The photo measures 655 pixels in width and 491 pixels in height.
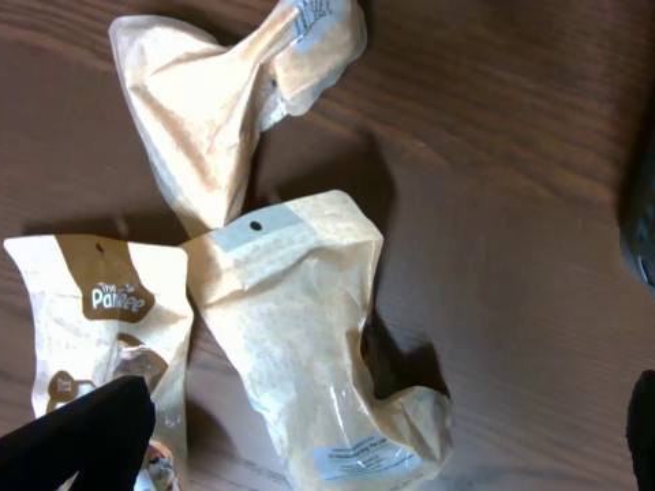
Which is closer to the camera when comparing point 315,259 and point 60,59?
point 315,259

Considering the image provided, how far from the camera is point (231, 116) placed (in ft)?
0.86

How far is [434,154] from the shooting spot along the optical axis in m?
0.30

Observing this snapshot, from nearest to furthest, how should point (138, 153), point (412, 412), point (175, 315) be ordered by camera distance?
point (412, 412), point (175, 315), point (138, 153)

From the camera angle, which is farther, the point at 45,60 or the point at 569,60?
the point at 45,60

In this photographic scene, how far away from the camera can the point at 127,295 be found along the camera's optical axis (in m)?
0.32

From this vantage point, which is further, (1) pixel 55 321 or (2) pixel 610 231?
(1) pixel 55 321

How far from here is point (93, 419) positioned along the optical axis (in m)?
0.08

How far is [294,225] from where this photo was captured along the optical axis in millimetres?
273

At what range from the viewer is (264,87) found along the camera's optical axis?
10.60 inches

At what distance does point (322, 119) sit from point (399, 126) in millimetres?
53

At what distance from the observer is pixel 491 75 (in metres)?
0.29

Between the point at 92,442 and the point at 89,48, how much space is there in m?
0.33

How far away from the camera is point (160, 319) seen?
30.0cm

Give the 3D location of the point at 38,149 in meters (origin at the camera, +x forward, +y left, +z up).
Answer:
(0.339, 0.211, 0.071)

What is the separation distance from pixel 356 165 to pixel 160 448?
233 millimetres

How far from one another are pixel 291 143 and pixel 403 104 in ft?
0.27

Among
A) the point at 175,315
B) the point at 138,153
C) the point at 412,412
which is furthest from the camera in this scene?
the point at 138,153

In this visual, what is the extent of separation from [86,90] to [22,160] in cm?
7.1

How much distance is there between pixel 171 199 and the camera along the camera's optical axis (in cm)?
31.7

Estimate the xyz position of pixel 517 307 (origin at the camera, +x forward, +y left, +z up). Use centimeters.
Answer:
(30.0, -13.3, -4.3)

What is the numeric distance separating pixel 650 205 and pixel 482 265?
4.16 inches

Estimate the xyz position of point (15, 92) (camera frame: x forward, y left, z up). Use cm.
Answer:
(33.8, 22.6, 11.2)
